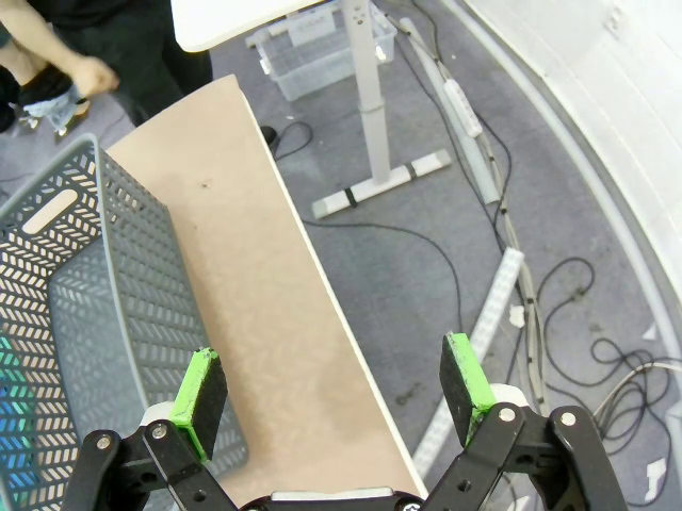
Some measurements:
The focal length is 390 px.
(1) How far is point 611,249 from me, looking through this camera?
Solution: ~43.9 inches.
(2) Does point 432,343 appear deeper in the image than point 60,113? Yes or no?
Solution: No.
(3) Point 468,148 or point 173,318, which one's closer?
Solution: Point 173,318.
